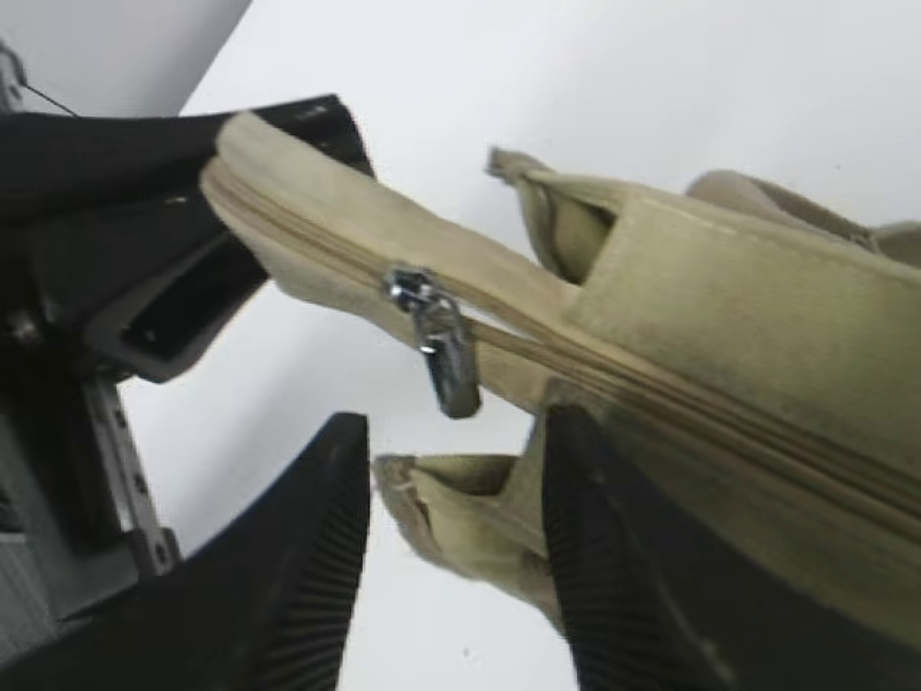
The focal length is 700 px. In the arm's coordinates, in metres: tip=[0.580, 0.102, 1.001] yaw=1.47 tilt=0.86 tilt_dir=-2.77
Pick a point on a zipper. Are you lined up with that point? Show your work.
Zipper: at (576, 367)
Spot straight below the gripper: (517, 480)
Error right in the image ≈ 0.016 m
Error up in the image ≈ 0.021 m
Image right, in the arm's axes = (cos(yaw), sin(yaw)) = (cos(1.47), sin(1.47)) = (0.101, 0.995)
Image up, in the arm's axes = (-sin(yaw), cos(yaw)) = (-0.995, 0.101)
Move = error right × image right + error up × image up = 0.016 × (0.101, 0.995) + 0.021 × (-0.995, 0.101) = (-0.019, 0.018) m
Goal = tip + move = (0.580, 0.102) + (-0.019, 0.018) = (0.561, 0.120) m
Length of the move = √((-0.019)² + 0.018²) = 0.026 m
Lined up (within 0.02 m)? 0.026 ≥ 0.02, so no
